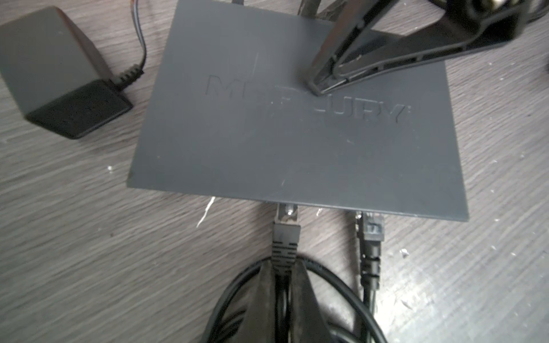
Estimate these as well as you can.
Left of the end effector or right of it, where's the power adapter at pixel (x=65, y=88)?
left

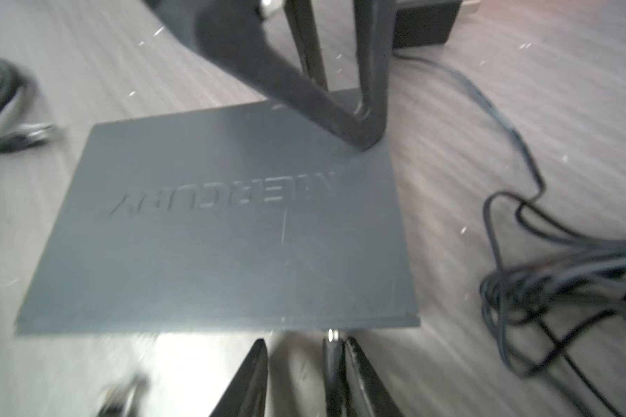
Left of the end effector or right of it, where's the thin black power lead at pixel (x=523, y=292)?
right

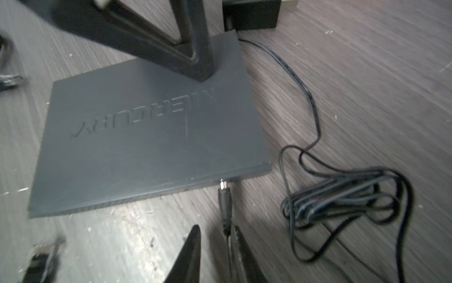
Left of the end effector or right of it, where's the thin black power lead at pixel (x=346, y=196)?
right

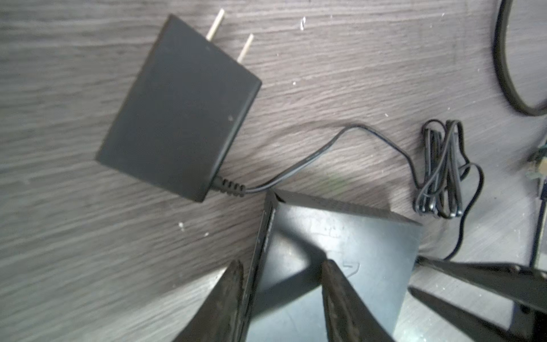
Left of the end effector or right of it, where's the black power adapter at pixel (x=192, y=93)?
left

